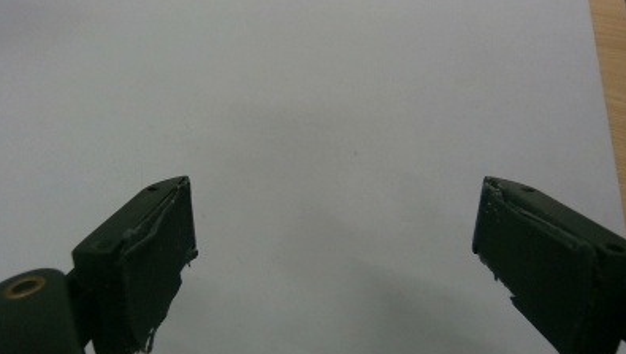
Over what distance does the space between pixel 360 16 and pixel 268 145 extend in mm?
112

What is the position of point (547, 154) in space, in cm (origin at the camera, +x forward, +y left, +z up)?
(16.5, -11.1, 1.1)

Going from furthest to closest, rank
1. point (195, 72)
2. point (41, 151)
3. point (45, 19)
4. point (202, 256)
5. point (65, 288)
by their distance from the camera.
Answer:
point (45, 19) → point (195, 72) → point (41, 151) → point (202, 256) → point (65, 288)

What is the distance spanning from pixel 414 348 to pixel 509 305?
41 millimetres

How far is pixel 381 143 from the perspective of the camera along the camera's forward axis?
16.7 centimetres

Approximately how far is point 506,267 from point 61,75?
0.23 metres

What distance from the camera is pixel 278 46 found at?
202 mm

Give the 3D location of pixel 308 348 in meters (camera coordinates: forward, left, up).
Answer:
(0.122, 0.002, -0.061)

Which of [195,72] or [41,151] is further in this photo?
[195,72]

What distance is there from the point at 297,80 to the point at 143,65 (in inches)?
3.55

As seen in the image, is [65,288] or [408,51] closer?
[65,288]

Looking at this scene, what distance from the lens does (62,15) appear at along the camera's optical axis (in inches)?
8.69

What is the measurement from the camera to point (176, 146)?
16.5cm

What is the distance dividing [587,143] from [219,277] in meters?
0.18

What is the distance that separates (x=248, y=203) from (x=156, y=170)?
0.156 ft

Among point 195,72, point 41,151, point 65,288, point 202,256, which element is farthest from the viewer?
point 195,72

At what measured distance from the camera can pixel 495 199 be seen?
0.09 meters

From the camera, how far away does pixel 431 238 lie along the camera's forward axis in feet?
0.47

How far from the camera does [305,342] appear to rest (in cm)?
12.3

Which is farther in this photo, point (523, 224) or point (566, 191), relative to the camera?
point (566, 191)

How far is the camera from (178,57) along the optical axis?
0.20 m

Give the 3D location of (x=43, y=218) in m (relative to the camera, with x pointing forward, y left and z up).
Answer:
(0.145, 0.116, -0.018)

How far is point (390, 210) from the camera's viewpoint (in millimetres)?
150
